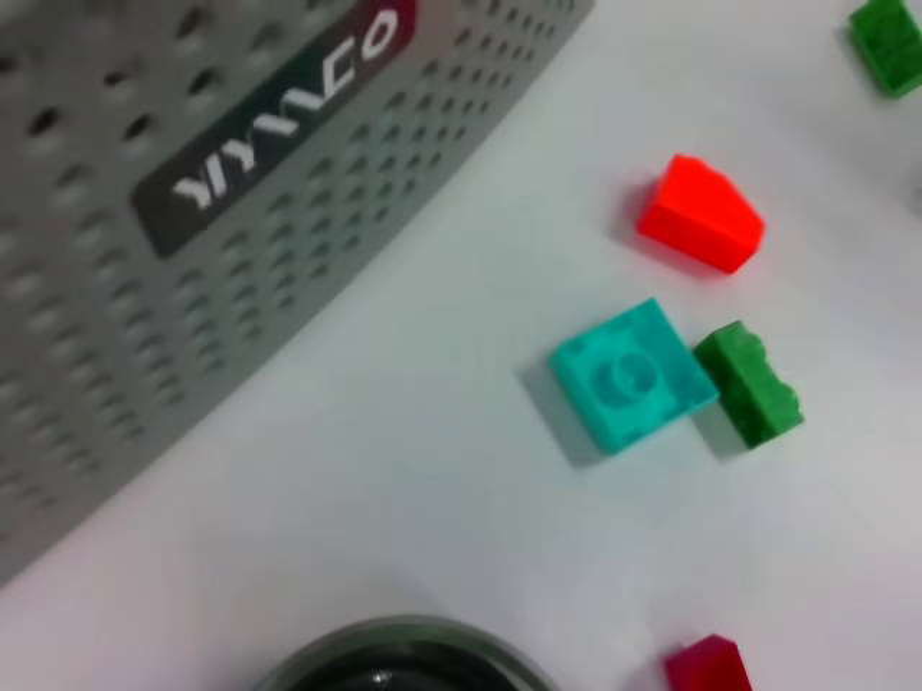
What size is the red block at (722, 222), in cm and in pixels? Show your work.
Physical size ≈ 3.2 cm
Edge pixels: (657, 190), (759, 241)
Apparent size = √((759 − 657)² + (241 − 190)²) = 114 px
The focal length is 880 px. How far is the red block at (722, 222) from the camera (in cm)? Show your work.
Distance from the camera = focal length × physical size / apparent size = 880 × 3.2 / 114 = 24.7 cm
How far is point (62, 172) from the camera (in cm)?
10.1
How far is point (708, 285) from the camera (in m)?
0.259
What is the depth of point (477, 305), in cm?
24.4
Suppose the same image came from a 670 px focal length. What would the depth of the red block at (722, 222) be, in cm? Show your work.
Distance from the camera = focal length × physical size / apparent size = 670 × 3.2 / 114 = 18.8 cm
